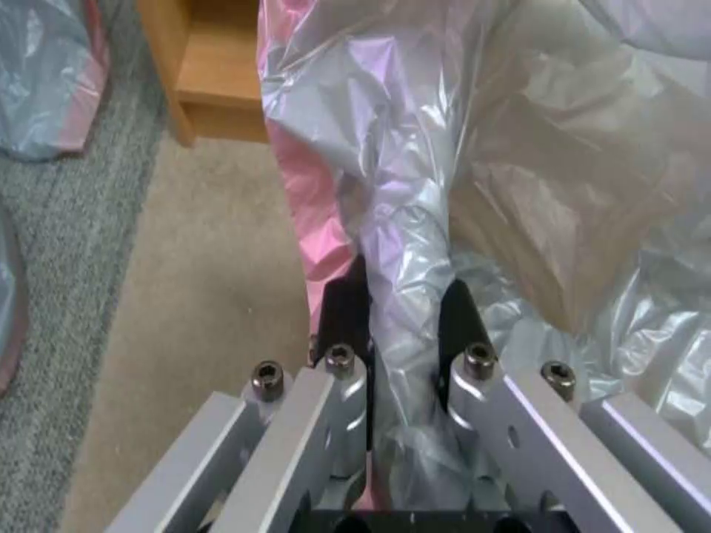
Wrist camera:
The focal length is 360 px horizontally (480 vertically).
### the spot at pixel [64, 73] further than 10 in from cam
Yep.

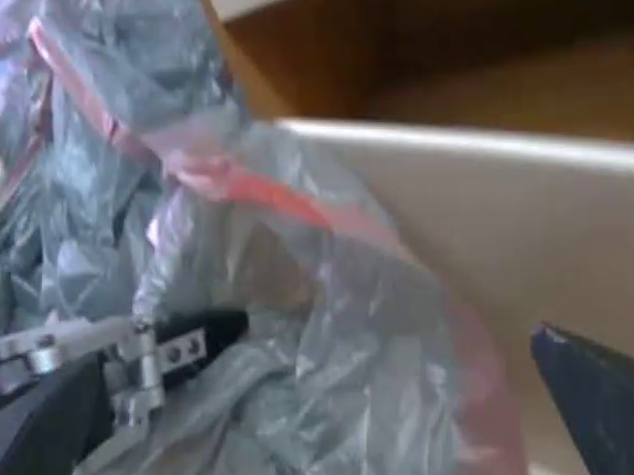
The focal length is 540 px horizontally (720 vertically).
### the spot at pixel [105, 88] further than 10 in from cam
Yep.

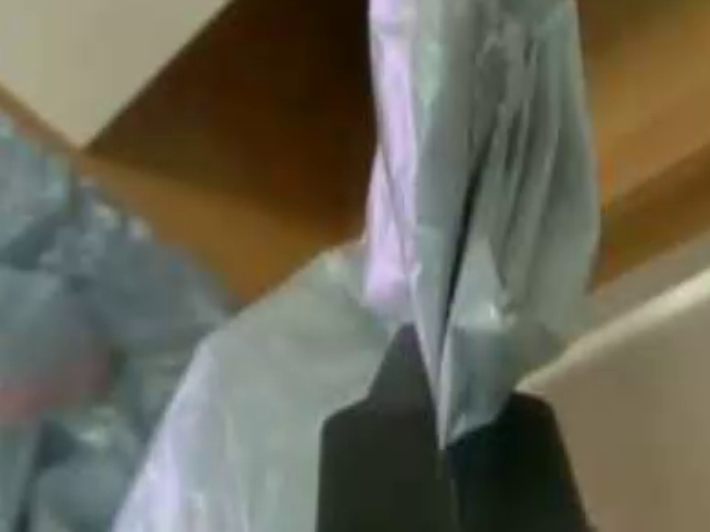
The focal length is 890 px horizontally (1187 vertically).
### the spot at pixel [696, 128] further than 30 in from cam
Nope.

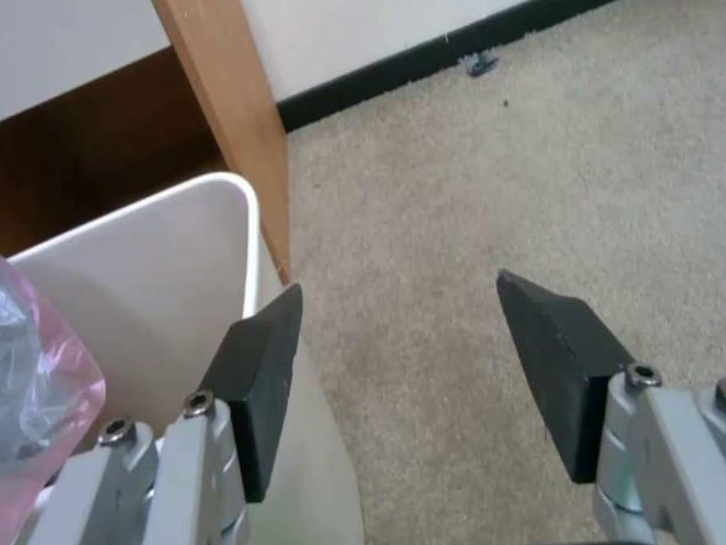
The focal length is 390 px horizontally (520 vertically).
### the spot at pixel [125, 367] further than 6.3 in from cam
Yep.

